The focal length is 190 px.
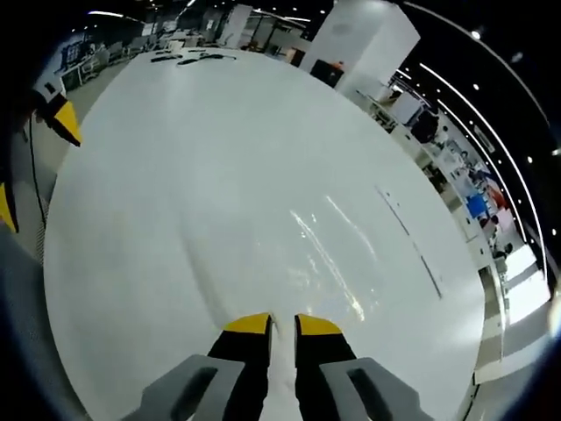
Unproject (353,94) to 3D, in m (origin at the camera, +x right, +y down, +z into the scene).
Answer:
(0.967, -1.759, 1.870)

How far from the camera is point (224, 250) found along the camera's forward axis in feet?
0.581

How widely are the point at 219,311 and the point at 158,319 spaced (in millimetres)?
58

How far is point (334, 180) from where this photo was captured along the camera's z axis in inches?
12.33

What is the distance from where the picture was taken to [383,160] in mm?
500

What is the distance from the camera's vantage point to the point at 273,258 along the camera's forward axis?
193 mm

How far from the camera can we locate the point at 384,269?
0.809 ft

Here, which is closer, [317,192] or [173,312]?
[173,312]

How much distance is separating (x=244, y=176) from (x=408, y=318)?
0.327m

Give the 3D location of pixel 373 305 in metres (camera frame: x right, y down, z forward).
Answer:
(0.122, 0.105, 0.206)

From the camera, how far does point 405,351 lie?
182mm

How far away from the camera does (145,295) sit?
0.124 m

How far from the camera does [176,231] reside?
0.546 feet

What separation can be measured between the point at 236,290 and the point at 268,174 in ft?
0.540

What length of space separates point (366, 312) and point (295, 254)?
12.0cm

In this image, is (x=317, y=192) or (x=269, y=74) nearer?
(x=317, y=192)

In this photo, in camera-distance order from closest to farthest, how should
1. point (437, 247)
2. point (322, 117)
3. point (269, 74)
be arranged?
1. point (437, 247)
2. point (322, 117)
3. point (269, 74)

